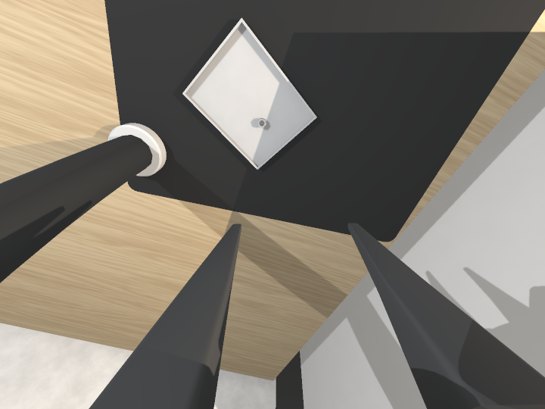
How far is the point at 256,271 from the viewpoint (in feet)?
1.745

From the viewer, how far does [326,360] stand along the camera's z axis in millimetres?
771

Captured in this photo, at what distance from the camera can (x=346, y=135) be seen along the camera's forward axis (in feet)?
1.191

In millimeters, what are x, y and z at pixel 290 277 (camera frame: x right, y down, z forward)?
(44, 182, 539)

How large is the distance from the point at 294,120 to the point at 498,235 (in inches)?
17.37

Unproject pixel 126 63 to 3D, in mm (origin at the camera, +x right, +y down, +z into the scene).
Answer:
(-217, -210, 321)

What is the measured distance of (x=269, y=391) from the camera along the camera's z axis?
79.1cm

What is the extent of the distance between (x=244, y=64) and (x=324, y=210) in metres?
0.289

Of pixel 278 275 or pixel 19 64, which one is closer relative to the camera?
pixel 19 64

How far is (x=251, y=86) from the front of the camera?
32.9 cm

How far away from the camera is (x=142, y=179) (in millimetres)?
416

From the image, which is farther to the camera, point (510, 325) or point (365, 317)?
point (365, 317)

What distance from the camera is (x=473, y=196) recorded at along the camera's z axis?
0.476 metres

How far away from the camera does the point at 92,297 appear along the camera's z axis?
602 millimetres

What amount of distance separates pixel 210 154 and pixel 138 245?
291 millimetres

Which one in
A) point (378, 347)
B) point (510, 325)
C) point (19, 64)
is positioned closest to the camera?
point (19, 64)

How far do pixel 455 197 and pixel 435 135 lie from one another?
0.247 metres

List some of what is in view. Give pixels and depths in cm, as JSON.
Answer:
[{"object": "tray", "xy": [249, 97], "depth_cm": 33.6}, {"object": "nut", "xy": [259, 123], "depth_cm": 34.9}]
